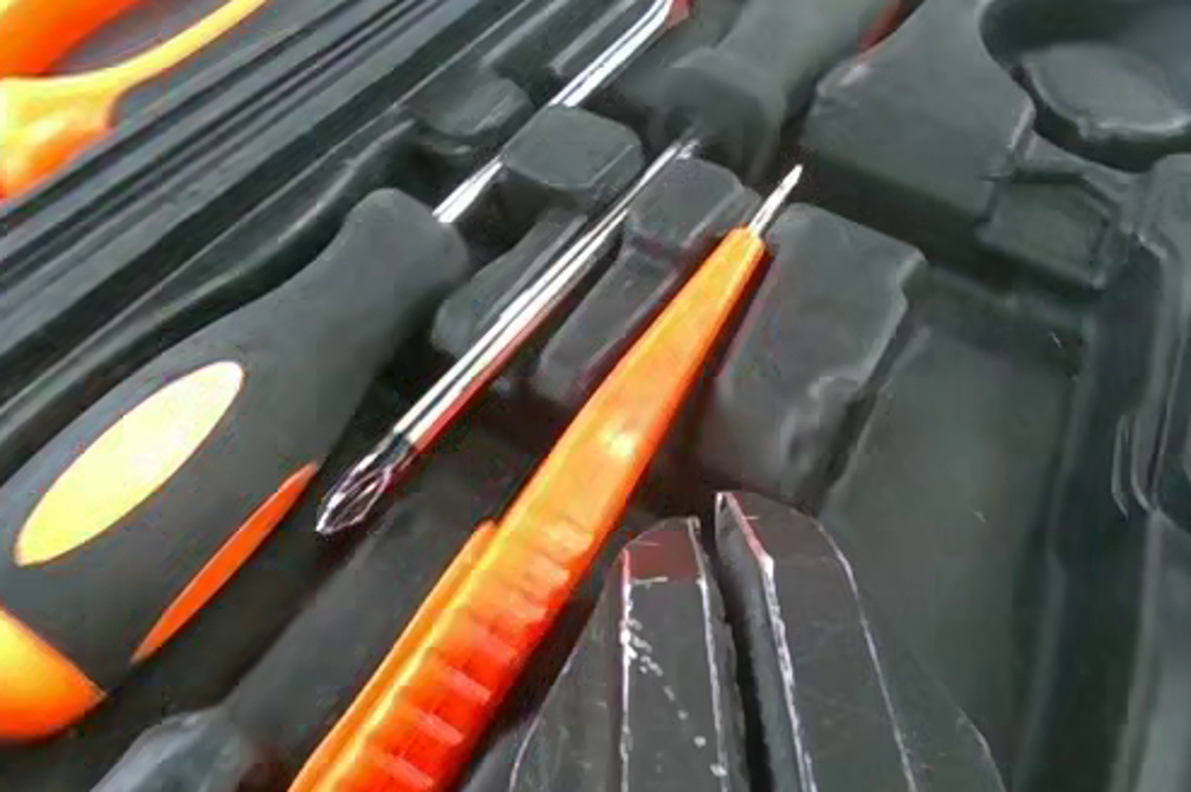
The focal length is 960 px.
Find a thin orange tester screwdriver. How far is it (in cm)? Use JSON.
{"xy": [530, 578], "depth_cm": 10.1}
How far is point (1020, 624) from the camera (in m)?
0.117
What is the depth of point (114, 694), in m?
0.103
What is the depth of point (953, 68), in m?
0.167
